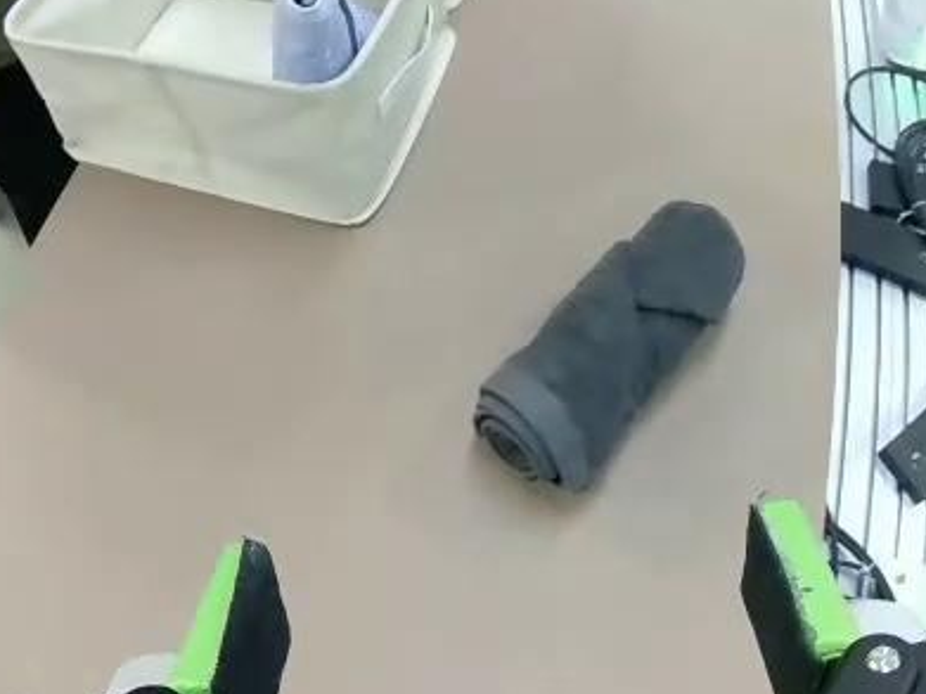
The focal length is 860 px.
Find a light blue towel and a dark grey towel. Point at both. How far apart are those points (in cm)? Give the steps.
Light blue towel: pixel (320, 29), depth ≈ 47.0 cm
Dark grey towel: pixel (569, 394), depth ≈ 46.1 cm
Difference in the image plane ≈ 24.7 cm
Depth difference = 47.0 - 46.1 = 0.9 cm
Distance = √(difference in the image plane² + depth difference²) = √(24.7² + 0.9²) = 24.7 cm
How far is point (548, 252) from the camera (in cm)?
59.9
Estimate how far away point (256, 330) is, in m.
0.578
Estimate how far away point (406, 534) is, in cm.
50.6
